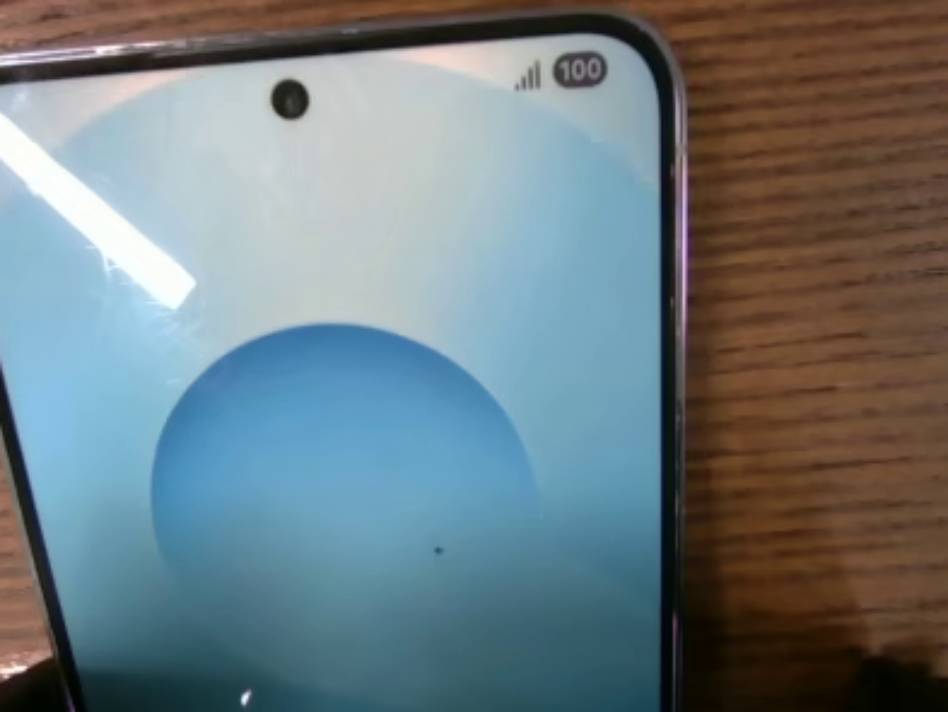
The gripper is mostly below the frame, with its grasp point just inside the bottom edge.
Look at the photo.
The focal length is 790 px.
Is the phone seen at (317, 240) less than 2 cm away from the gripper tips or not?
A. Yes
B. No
B. No
